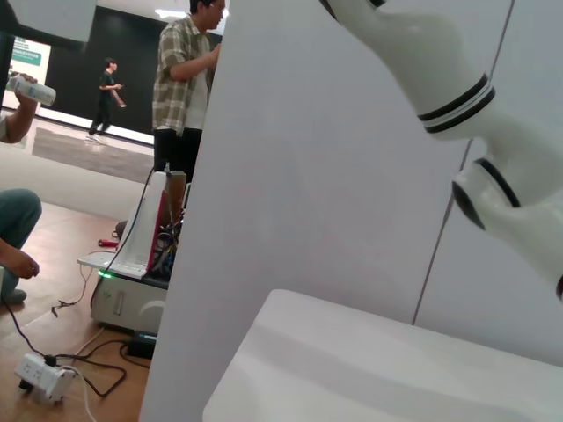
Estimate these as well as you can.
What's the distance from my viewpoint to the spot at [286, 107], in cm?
about 75.2 cm
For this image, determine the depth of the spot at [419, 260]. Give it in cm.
about 75.0 cm
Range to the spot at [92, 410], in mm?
about 1437 mm
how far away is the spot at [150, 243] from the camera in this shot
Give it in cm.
about 190.5 cm
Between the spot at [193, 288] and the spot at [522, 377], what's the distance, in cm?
about 46.2 cm
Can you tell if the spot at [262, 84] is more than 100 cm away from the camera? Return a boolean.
false
